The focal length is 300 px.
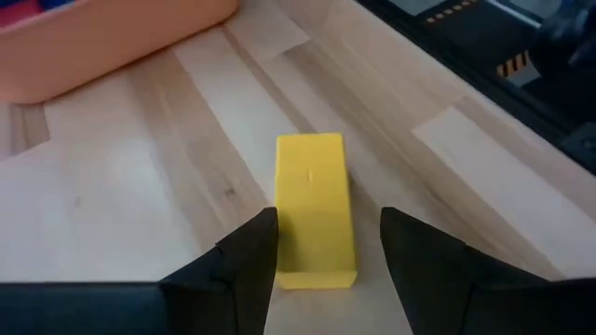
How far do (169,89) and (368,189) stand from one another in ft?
0.45

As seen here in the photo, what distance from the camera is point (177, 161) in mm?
162

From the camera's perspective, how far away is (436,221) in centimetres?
13.8

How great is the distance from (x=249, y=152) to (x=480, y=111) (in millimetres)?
132

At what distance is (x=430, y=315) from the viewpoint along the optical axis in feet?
0.24

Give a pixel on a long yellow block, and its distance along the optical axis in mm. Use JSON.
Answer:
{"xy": [315, 207], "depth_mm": 116}

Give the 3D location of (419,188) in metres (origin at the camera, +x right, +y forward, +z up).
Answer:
(0.058, 0.147, -0.009)

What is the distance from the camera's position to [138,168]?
0.527 feet

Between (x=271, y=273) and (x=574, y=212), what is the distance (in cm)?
14.3

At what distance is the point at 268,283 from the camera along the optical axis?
8.9cm

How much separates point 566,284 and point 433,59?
184 millimetres

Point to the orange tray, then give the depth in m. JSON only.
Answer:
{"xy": [102, 42], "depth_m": 0.186}

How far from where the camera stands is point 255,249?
0.241 ft

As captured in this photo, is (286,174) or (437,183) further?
(437,183)

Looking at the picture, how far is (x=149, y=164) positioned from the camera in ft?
0.53

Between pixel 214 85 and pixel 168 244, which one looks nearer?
pixel 168 244

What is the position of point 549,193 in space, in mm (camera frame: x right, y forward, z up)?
(119, 143, -11)

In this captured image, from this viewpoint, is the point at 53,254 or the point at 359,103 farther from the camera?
the point at 359,103

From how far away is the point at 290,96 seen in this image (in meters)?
0.18
